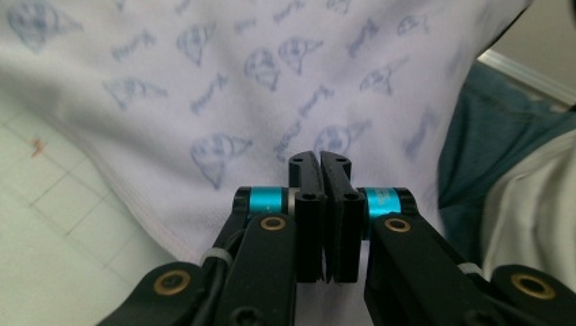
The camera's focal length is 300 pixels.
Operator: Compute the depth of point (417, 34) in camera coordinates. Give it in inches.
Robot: Point (417, 34) sits about 6.9 inches away.
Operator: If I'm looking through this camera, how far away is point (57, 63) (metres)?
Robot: 0.127 metres from the camera.
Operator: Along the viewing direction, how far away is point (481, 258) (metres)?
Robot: I'd estimate 0.231 metres.
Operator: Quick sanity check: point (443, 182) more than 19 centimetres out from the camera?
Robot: yes
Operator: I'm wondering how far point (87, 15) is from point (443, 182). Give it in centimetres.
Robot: roughly 31.3 centimetres
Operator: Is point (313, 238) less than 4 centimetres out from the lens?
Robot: no
